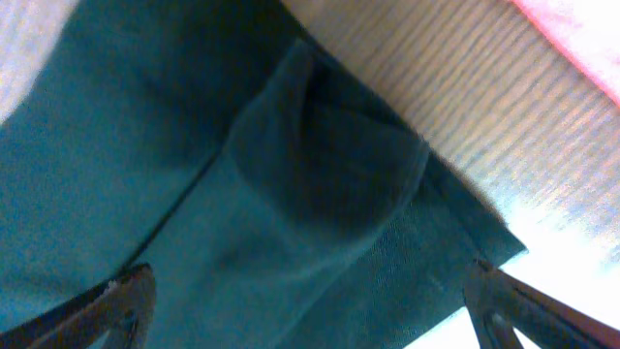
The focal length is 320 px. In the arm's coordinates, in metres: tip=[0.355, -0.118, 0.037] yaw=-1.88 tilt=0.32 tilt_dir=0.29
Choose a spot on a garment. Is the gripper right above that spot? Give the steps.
Garment: pixel (205, 155)
Spot straight below the gripper: (328, 231)
Error right in the picture ≈ -0.058 m
Error up in the picture ≈ 0.034 m
Picture right, in the arm's axes = (cos(yaw), sin(yaw)) = (cos(-1.88), sin(-1.88)) = (-0.304, -0.953)
Picture up, in the arm's axes = (-sin(yaw), cos(yaw)) = (0.953, -0.304)
Move = error right × picture right + error up × picture up = -0.058 × (-0.304, -0.953) + 0.034 × (0.953, -0.304) = (0.050, 0.045) m
Goal = tip + move = (0.355, -0.118) + (0.050, 0.045) = (0.405, -0.073) m
Length of the move = √(0.050² + 0.045²) = 0.067 m
Lined up (within 0.02 m)? 0.067 ≥ 0.02, so no
